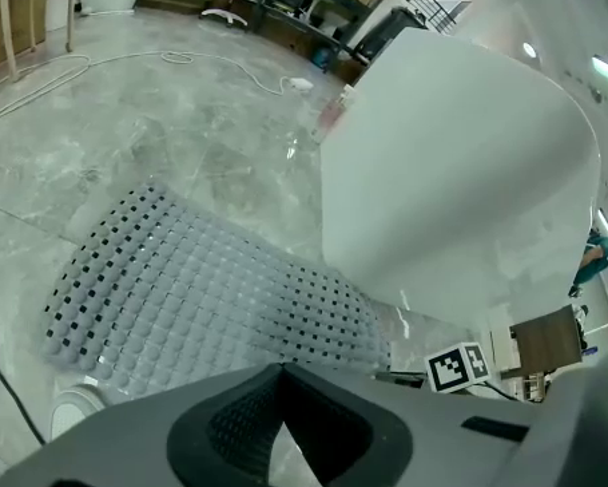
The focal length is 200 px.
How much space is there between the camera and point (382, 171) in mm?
447

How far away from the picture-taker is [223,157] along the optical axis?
0.512 metres

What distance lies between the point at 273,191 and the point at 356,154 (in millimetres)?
264

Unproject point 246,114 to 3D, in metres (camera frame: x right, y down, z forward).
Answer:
(-0.201, -0.488, 0.683)

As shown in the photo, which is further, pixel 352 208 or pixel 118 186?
pixel 352 208

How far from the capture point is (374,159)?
0.487 metres

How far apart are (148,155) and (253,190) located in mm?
273

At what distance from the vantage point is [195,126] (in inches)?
20.26

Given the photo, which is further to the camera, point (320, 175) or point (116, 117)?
point (320, 175)

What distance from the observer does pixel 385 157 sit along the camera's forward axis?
1.488 feet

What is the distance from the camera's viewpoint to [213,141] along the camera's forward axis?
1.713ft

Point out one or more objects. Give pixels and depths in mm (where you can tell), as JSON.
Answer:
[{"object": "bath mat", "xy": [194, 305]}, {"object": "white bathtub", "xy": [446, 170], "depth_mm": 308}]

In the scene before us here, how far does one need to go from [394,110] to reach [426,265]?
0.393 m

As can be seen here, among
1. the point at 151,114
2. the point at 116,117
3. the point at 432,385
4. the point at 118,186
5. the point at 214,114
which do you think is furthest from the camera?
the point at 214,114

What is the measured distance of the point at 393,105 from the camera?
48.3cm

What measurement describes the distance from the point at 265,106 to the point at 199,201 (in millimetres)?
632

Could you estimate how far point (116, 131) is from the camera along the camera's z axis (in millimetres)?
364

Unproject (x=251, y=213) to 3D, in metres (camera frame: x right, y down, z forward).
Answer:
(-0.122, -0.073, 0.472)
